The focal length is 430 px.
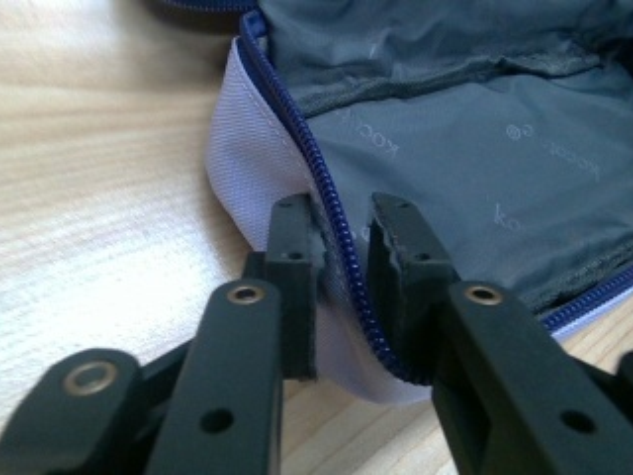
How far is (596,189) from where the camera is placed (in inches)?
6.56

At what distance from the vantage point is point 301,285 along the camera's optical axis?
75 mm

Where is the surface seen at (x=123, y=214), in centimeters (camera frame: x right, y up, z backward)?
(-5.5, 0.6, -12.3)

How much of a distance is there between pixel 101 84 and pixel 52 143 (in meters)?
0.027

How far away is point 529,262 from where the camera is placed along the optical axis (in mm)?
130

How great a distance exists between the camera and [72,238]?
11.5 centimetres

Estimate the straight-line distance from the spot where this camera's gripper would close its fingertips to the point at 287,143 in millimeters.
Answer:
27

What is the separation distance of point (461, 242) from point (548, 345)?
0.069 m

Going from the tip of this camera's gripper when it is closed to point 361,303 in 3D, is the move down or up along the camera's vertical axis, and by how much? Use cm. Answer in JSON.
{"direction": "down", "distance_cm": 1.7}

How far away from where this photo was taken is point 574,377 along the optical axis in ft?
0.183

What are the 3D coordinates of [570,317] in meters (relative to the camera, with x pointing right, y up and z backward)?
(0.063, -0.020, -0.107)

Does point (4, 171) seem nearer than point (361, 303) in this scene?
No

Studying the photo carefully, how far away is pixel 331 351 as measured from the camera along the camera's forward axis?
3.60 inches

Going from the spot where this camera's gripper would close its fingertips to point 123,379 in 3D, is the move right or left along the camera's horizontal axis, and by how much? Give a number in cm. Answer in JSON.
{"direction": "left", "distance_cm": 2.9}

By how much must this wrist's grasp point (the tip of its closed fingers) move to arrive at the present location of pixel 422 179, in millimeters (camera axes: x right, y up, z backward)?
(30, 14, -31)

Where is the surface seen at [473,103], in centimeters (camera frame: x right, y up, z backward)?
(6.2, 5.2, -16.8)

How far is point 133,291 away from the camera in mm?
115

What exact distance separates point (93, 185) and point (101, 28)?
61mm

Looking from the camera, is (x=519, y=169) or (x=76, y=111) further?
(x=519, y=169)

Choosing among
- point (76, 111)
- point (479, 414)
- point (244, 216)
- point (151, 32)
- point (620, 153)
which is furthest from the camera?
point (620, 153)

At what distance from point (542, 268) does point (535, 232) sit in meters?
0.014

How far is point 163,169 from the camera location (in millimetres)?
133

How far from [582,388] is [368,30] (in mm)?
132

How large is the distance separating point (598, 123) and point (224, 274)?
0.170m

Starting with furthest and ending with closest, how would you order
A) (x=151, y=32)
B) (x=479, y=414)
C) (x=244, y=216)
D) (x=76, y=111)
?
(x=151, y=32)
(x=76, y=111)
(x=244, y=216)
(x=479, y=414)

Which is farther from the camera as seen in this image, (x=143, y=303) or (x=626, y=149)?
(x=626, y=149)

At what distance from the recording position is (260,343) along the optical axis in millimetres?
61
